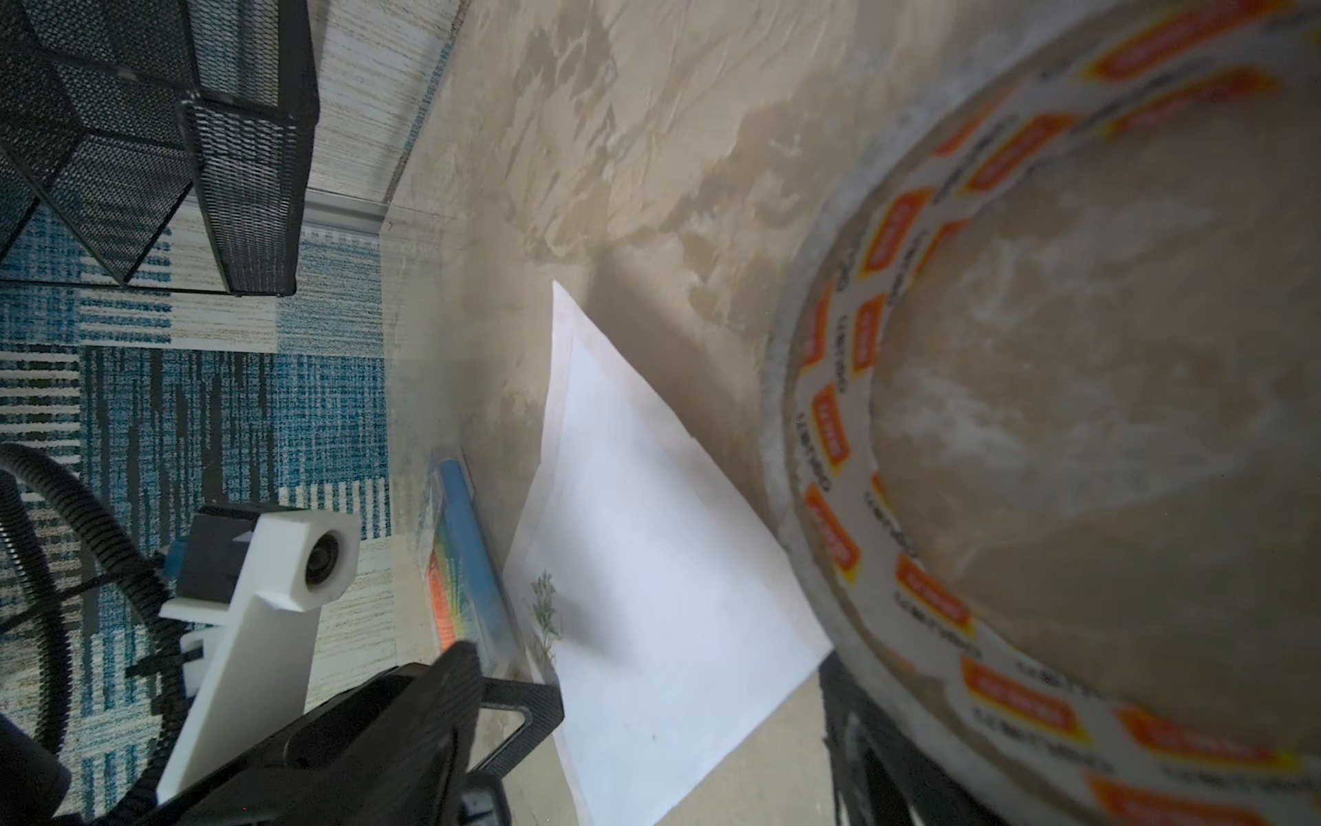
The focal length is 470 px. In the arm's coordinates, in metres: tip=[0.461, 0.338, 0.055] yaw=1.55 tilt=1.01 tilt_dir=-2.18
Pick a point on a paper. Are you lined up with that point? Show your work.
Paper: at (662, 612)
Spot straight below the gripper: (757, 626)
Gap right in the picture: about -0.037 m
Gap up in the picture: about -0.008 m (measured parallel to the ground, though from here the point appears above the landing spot)
Picture right, in the arm's axes = (cos(yaw), sin(yaw)) = (cos(1.55), sin(1.55)) = (0.021, 1.000)
Picture up, in the arm's axes = (-sin(yaw), cos(yaw)) = (-1.000, 0.021)
Move = gap right * picture right + gap up * picture up = -0.037 * (0.021, 1.000) + (-0.008) * (-1.000, 0.021) = (0.007, -0.037) m
New position = tip + move = (0.461, 0.338) + (0.007, -0.037) = (0.468, 0.301) m
Length of the move = sqrt(0.007^2 + (-0.037)^2) = 0.038 m
Lined up (within 0.02 m)? 0.038 >= 0.02, so no
